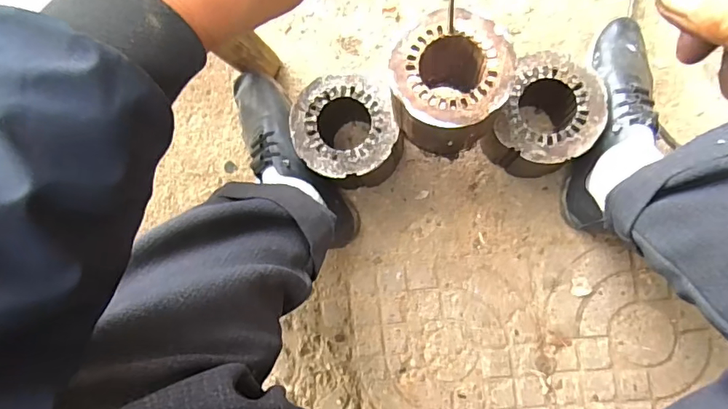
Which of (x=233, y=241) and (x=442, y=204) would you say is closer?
(x=233, y=241)

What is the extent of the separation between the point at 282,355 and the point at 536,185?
0.42 metres

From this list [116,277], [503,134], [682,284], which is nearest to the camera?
[116,277]

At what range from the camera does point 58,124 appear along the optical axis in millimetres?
200

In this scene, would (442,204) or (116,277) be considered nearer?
(116,277)

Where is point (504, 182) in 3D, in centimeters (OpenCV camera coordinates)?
(19.5, -3.1, 67.8)

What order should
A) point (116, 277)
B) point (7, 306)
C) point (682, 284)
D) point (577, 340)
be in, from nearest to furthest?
point (7, 306) < point (116, 277) < point (682, 284) < point (577, 340)

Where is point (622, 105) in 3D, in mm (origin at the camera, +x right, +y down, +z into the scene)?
(302, -116, 570)

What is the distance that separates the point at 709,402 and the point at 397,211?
409 mm

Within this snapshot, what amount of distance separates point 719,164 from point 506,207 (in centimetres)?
27.6

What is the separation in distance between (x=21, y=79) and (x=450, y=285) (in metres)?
0.56

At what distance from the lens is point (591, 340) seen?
0.64 m

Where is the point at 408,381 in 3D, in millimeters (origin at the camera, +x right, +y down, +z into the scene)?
(60, 240, 661)

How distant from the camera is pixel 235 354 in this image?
353 mm

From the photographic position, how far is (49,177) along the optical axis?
0.639 ft

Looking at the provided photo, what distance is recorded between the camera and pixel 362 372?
0.67m

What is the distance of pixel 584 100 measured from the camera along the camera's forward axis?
1.860 feet

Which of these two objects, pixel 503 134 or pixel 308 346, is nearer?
pixel 503 134

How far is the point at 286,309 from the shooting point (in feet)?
1.60

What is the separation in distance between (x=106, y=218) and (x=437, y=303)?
504mm

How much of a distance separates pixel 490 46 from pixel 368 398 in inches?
18.64

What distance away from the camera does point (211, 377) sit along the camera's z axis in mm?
291

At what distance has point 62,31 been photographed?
20.6 centimetres
